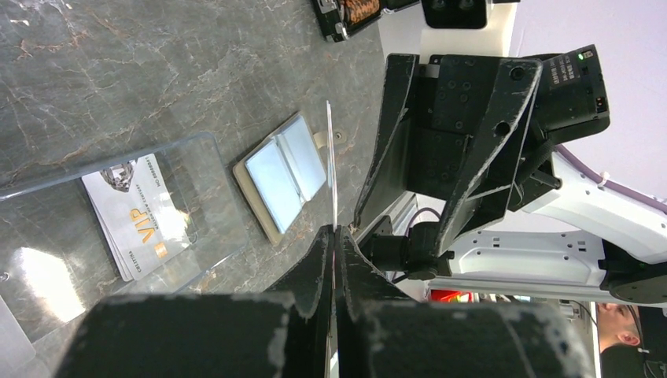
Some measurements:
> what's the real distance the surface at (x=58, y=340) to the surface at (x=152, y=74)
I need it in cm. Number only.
20.5
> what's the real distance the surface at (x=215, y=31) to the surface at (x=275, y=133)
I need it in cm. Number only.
12.4
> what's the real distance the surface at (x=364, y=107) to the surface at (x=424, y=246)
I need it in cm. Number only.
28.0
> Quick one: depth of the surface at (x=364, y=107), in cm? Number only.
64.2
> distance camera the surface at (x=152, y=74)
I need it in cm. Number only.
28.2
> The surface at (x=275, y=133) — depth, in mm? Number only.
409
